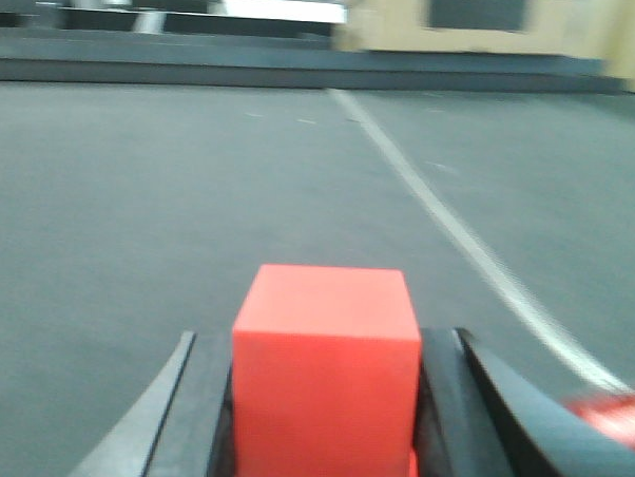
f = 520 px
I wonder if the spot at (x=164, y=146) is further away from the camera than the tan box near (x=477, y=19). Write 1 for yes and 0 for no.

0

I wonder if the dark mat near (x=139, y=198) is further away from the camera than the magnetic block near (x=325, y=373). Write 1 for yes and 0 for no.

1

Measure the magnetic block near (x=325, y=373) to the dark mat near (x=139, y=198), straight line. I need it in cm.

roughly 59cm

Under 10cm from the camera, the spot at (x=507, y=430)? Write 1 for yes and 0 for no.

1

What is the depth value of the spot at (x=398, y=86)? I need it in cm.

roughly 119cm

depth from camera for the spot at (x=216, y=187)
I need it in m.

roughly 0.68m

